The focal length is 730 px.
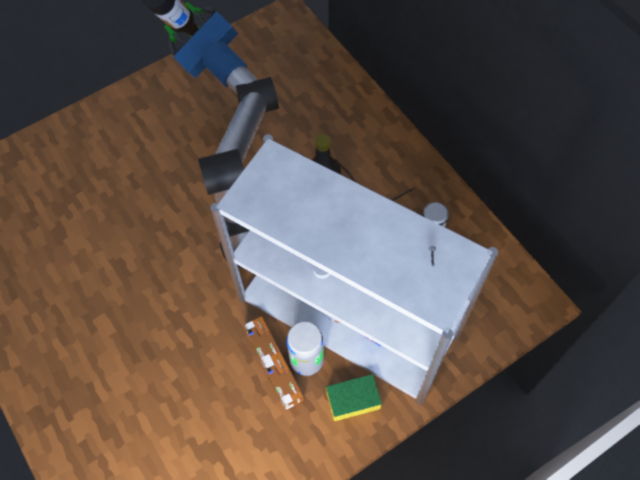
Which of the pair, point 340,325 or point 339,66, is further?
point 339,66

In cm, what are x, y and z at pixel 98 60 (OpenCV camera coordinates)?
(-94.9, -76.9, 313.0)

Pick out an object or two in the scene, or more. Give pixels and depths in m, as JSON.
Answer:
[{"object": "jar", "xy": [305, 348], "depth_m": 1.411}, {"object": "sponge", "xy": [353, 397], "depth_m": 1.477}]

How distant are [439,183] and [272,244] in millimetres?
508

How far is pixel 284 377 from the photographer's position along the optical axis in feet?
4.914

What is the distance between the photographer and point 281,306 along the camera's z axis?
159.3 cm

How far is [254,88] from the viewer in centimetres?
154.7

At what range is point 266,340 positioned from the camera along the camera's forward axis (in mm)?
1534

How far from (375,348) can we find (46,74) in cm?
221.7

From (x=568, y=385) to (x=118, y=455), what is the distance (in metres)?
1.593

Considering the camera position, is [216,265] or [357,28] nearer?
[216,265]

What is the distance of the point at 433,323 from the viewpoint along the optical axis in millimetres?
1148

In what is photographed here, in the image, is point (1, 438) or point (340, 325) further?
point (1, 438)

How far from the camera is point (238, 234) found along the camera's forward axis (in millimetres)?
1551

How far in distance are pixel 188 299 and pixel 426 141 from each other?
0.692 metres

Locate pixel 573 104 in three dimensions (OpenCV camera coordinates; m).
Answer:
(0.502, -0.268, 1.445)

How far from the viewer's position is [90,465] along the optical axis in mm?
1463

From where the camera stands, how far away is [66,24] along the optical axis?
3225 millimetres
